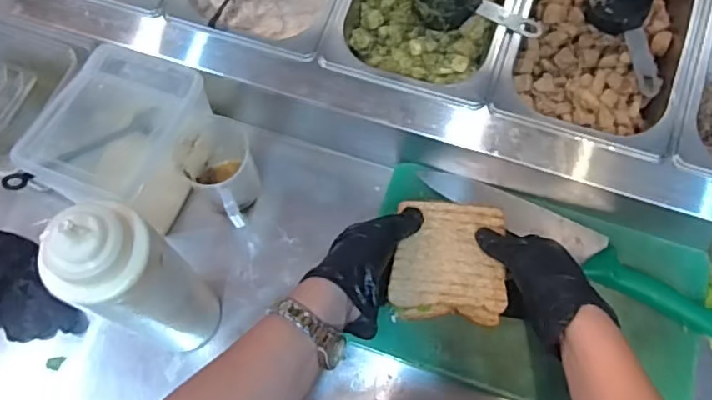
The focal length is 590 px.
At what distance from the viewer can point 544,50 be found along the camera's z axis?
0.625m

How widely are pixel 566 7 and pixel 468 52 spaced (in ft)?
0.378

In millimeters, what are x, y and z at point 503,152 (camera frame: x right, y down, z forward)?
(148, -47, 595)

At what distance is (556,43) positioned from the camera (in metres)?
0.618

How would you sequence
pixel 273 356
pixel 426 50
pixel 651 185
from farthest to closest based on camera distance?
1. pixel 426 50
2. pixel 651 185
3. pixel 273 356

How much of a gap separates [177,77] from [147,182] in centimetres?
11.3

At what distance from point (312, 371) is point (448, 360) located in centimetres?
18.3

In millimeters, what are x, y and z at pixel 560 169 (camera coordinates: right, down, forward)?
(199, -30, 576)

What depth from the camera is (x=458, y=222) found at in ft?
1.835

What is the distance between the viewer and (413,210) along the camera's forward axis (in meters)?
0.556

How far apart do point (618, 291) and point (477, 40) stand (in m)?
0.292

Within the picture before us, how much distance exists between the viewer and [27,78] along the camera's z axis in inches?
25.32

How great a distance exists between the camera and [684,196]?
1.820ft

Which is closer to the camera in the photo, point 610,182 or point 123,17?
point 610,182

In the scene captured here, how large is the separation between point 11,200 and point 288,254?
14.11 inches

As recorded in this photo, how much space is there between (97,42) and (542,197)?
49.6 centimetres

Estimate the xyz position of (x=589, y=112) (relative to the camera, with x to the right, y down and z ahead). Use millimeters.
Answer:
(233, -88, 593)

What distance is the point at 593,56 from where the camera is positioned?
61.4cm

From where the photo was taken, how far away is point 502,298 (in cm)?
53.6

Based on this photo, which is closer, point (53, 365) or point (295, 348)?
point (295, 348)

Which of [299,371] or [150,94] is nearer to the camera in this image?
[299,371]

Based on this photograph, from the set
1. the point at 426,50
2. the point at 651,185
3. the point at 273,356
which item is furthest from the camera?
the point at 426,50

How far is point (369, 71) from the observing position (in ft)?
1.969
